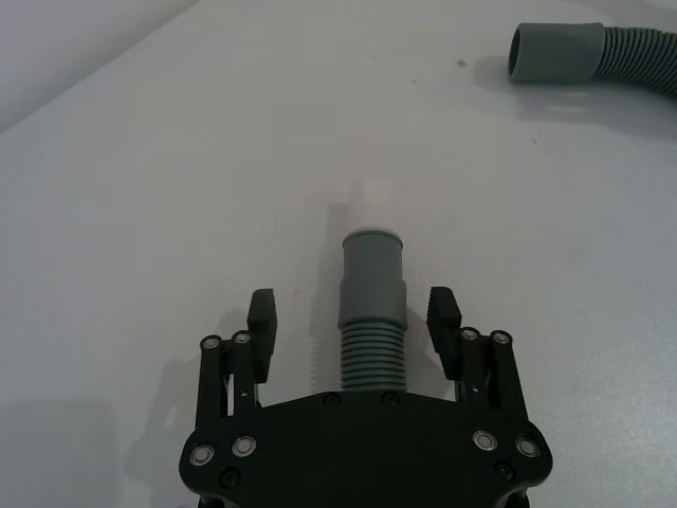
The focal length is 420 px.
### Straight-line distance, point [621, 180] to the cuff seen at [373, 277]? [cm]
It's about 14.0 centimetres.

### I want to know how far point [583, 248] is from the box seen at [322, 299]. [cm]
I'd need a view that shows the box, and this one doesn't.

### How far away from the viewer does point [162, 435] sit? [cm]
I'd estimate 16.5 centimetres.

